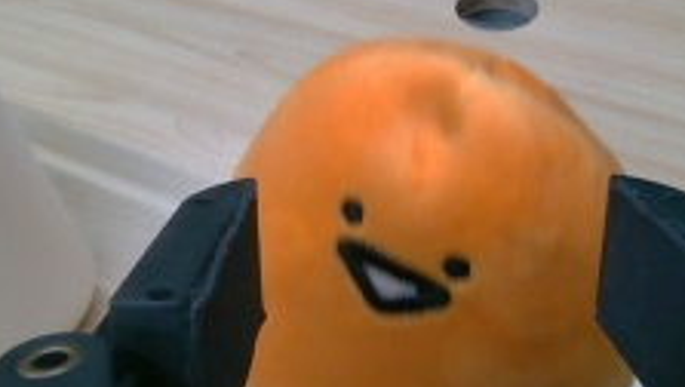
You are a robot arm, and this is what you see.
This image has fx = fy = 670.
The actual distance between the point at 47,314 and the point at 385,201 is close to 169 mm.
Seen from the camera, the point at 47,314 lies at a depth of 257 mm.
The estimated depth of the point at 127,231 from the camera is 314 mm.
The range from the camera to the point at 173,274 is 76 mm.
Comparing the point at 47,109 and the point at 348,152, the smaller distance from the camera belongs to the point at 348,152.
The estimated depth of the point at 112,4 from the camera is 450 mm.
The straight-line distance between the point at 47,109 and the point at 127,231 is 116 mm.
